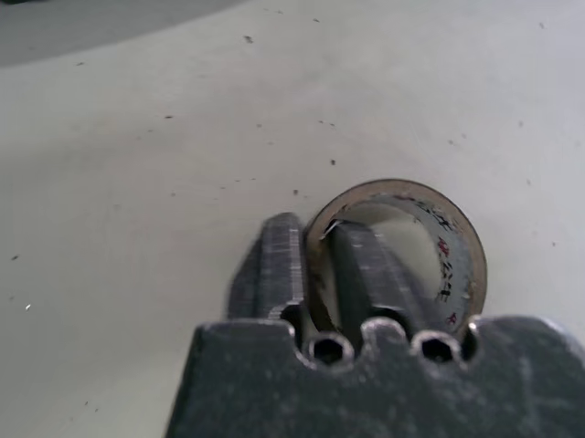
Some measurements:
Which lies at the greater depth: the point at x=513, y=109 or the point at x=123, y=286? Of the two, the point at x=513, y=109 and the point at x=123, y=286, the farther is the point at x=513, y=109.
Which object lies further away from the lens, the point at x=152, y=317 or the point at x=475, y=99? Given the point at x=152, y=317 and the point at x=475, y=99, the farther one from the lens is the point at x=475, y=99.
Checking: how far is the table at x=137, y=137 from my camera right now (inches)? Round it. The table at x=137, y=137 sits 4 inches from the camera.
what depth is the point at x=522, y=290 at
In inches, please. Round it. The camera sees the point at x=522, y=290 at a depth of 4 inches.
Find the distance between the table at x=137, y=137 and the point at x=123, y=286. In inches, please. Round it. Going straight from the table at x=137, y=137 to the point at x=123, y=286 covers 2 inches.
